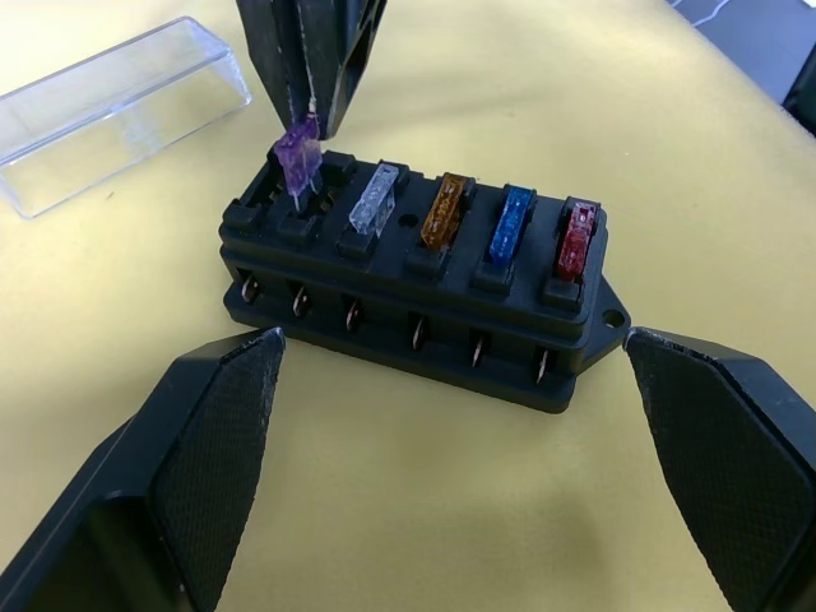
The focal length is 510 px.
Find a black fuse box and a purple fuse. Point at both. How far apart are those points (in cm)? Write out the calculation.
Black fuse box: pixel (511, 332), depth ~ 11.5 cm
Purple fuse: pixel (298, 153), depth ~ 12.2 cm
Gap across the image ~ 6.5 cm
Depth gap = 12.2 - 11.5 = 0.7 cm
Total distance = sqrt(gap across the image**2 + depth gap**2) = sqrt(6.5**2 + 0.7**2) = 6.5 cm
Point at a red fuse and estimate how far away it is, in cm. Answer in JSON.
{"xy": [570, 262], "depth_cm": 11.2}
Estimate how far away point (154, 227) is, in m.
0.167
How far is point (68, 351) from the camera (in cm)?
14.2
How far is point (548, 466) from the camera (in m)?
0.119
